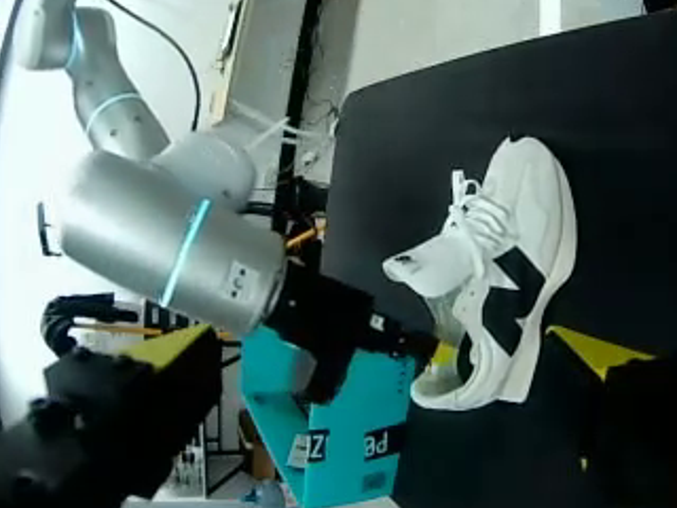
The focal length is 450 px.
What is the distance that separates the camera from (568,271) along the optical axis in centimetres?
39.0

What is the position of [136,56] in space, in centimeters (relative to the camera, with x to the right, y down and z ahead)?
(-151.7, -137.5, 278.9)

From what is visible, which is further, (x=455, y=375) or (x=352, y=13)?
(x=352, y=13)

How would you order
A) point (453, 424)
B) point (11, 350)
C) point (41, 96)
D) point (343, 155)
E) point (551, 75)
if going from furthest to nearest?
point (11, 350)
point (41, 96)
point (343, 155)
point (453, 424)
point (551, 75)

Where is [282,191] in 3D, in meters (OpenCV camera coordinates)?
(-0.433, -0.474, 3.392)

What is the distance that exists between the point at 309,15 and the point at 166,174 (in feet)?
11.589

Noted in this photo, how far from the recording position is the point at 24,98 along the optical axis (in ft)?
8.201

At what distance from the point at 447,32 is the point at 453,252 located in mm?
1752

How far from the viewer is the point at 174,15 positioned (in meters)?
2.845

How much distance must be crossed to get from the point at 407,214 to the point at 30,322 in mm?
3398

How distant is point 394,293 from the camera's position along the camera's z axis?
0.697 meters

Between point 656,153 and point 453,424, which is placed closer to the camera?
point 656,153

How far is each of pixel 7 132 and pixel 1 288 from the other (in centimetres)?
117.5

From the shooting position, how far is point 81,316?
2.445 metres

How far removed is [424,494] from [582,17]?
1.351 meters

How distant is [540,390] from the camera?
0.426 meters

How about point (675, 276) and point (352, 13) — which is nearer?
point (675, 276)

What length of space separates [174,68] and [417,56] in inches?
74.98

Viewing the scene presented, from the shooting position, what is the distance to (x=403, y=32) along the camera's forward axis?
6.988 feet

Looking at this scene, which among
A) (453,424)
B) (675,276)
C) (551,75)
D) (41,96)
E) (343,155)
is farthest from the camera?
(41,96)

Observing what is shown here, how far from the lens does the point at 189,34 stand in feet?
9.596

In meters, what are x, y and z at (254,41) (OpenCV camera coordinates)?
(-0.701, -1.676, 3.241)

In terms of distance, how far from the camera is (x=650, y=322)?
0.313 meters
